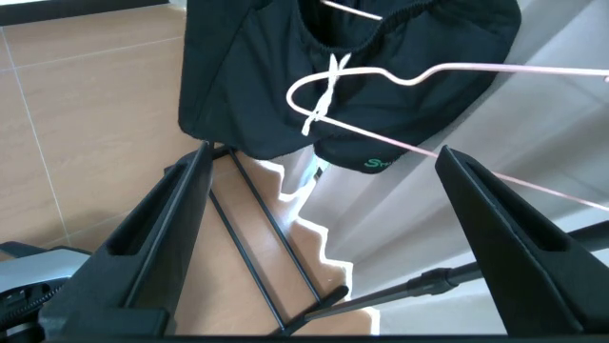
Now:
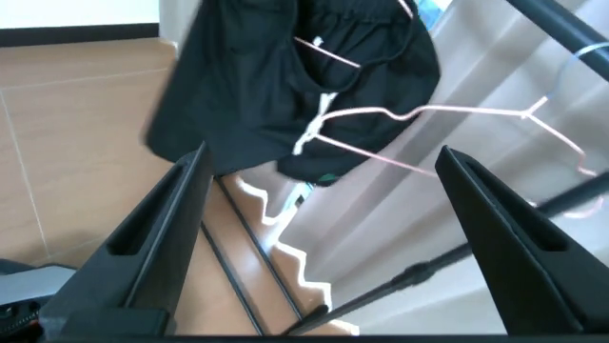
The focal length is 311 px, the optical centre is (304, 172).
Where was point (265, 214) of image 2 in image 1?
[282, 191]
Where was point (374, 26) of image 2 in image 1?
out of view
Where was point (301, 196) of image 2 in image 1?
[319, 169]
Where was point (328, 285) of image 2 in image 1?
[350, 264]
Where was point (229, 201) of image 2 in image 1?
[244, 177]
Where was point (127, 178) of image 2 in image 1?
[140, 156]
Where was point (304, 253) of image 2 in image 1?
[325, 229]
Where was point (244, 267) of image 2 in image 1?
[259, 246]
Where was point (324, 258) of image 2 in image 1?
[344, 236]
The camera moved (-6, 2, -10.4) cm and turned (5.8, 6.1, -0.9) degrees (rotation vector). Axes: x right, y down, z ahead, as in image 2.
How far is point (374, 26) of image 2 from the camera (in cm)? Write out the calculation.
Match in image 1: out of view, so can't triangulate
Depth: about 50.5 cm
